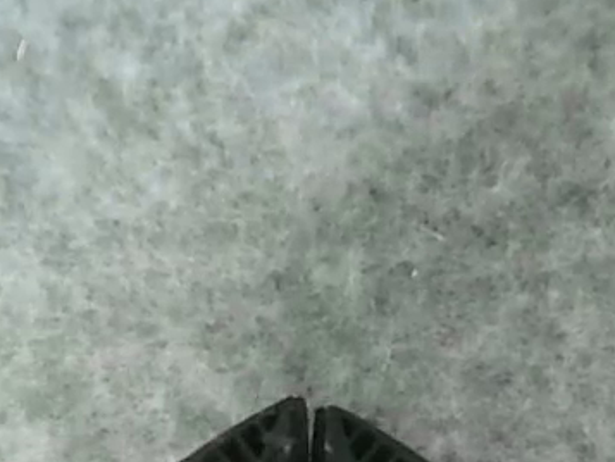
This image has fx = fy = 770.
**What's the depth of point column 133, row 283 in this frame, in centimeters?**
That's 12.4 cm.

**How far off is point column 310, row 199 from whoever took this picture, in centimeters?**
Its depth is about 12.0 cm.

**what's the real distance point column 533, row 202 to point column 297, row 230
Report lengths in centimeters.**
It comes to 3.7 cm.

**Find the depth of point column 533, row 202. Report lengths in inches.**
Approximately 4.6 in.

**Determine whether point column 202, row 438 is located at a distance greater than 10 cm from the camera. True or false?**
true

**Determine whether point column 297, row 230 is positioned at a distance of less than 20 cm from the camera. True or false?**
true

